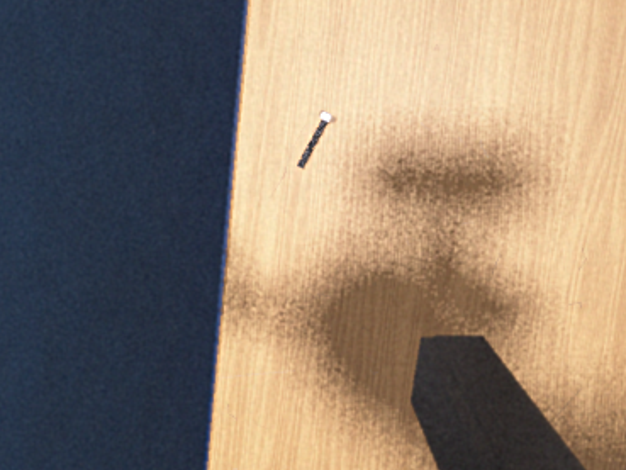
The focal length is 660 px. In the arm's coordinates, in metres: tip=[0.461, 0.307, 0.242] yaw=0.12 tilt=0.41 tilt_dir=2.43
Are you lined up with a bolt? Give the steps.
Bolt: at (314, 138)
Spot straight below the gripper: (313, 203)
Gap right in the picture ≈ 0.000 m
Gap up in the picture ≈ 0.035 m
Picture right, in the arm's axes = (cos(yaw), sin(yaw)) = (cos(0.12), sin(0.12)) = (0.993, 0.120)
Picture up, in the arm's axes = (-sin(yaw), cos(yaw)) = (-0.120, 0.993)
Move = gap right × picture right + gap up × picture up = 0.000 × (0.993, 0.120) + 0.035 × (-0.120, 0.993) = (-0.004, 0.035) m
Goal = tip + move = (0.461, 0.307) + (-0.004, 0.035) = (0.457, 0.342) m
Distance to move = √((-0.004)² + 0.035²) = 0.035 m
Lined up (within 0.02 m)? 0.035 ≥ 0.02, so no
